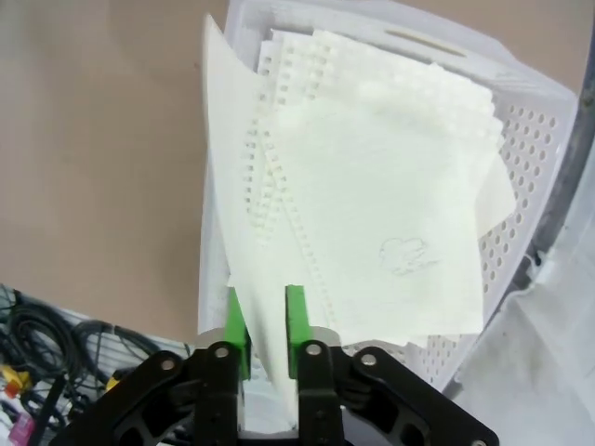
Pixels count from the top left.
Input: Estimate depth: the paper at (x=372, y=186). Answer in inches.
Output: 9.3 inches
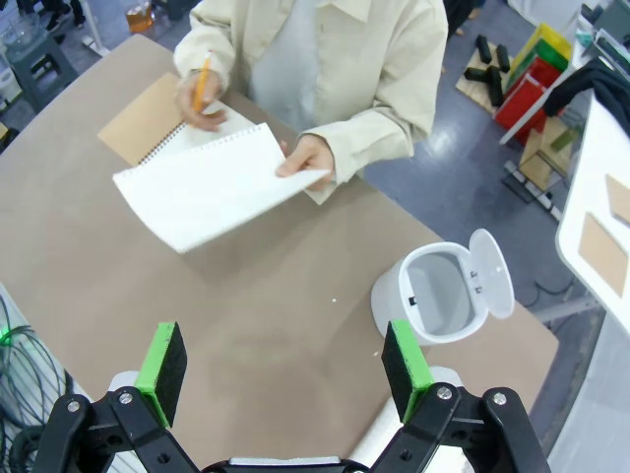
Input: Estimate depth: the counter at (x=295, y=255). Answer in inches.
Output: 22.8 inches
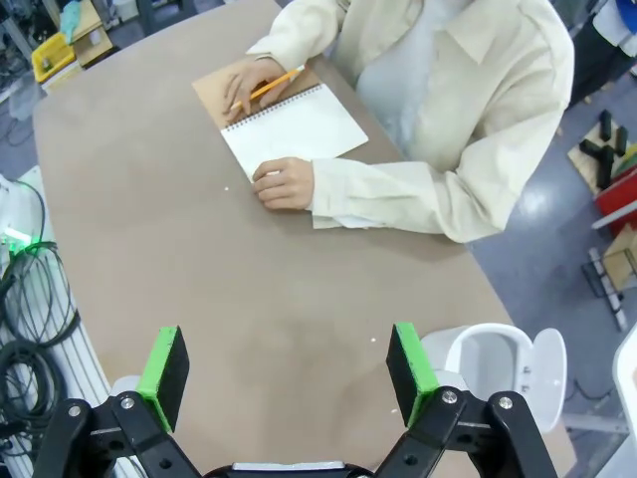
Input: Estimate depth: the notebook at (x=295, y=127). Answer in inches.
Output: 23.1 inches
